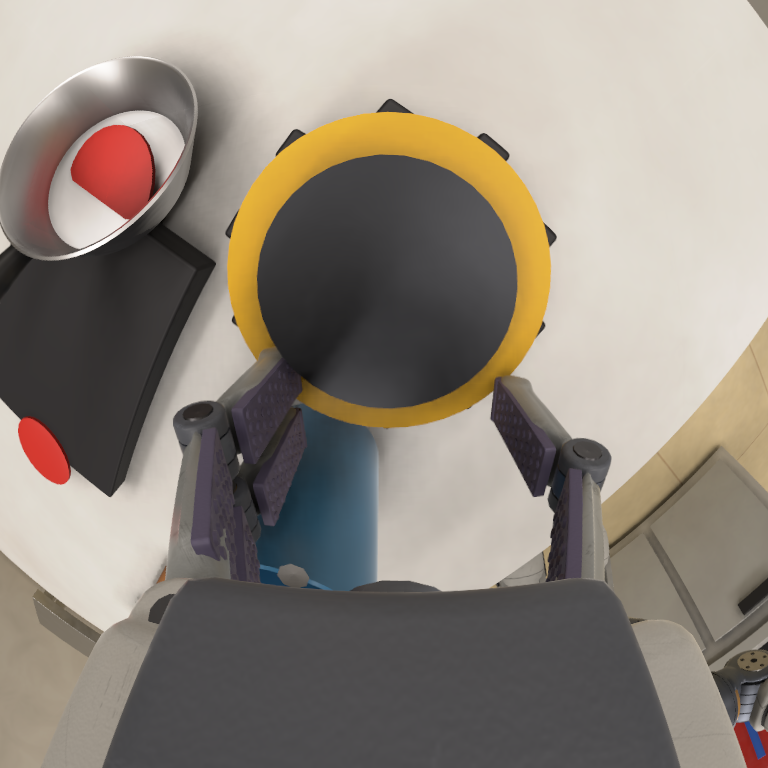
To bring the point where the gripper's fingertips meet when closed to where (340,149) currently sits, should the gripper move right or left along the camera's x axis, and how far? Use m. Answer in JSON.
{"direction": "left", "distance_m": 0.019}

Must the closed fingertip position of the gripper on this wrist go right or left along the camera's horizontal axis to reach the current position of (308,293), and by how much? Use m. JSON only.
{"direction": "left", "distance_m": 0.028}

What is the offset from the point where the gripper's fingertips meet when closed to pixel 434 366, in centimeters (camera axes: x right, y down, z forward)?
(1.1, -1.7, -1.2)

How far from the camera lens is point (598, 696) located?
13 millimetres

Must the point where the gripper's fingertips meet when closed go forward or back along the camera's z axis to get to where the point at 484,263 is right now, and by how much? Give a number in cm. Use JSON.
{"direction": "back", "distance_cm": 2.6}

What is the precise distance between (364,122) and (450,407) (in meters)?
0.108

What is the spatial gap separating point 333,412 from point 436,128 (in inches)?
4.34

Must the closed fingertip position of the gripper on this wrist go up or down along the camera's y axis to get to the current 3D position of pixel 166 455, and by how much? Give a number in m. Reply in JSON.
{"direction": "down", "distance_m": 0.044}

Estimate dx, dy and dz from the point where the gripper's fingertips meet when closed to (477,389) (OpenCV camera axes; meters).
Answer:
(0.030, -0.009, 0.010)

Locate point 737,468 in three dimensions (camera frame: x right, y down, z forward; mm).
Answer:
(1441, 344, 1051)

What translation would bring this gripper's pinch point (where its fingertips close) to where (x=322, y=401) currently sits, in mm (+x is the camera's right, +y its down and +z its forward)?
(-29, -5, 14)

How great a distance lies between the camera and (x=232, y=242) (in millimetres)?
121

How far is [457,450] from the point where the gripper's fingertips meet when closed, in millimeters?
127

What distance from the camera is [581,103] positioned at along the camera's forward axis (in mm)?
152

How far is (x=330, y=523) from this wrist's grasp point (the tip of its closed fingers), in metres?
0.054

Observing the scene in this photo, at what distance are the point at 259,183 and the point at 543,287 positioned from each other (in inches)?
4.13

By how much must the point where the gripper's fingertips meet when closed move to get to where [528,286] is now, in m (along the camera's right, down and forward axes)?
(0.046, -0.046, -0.008)

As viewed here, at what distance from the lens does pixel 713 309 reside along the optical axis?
195mm

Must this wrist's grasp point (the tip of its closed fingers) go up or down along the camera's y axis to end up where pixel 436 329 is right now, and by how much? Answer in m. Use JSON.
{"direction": "up", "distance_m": 0.028}

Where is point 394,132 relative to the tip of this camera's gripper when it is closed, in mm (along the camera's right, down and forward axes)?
(-2, -92, -28)
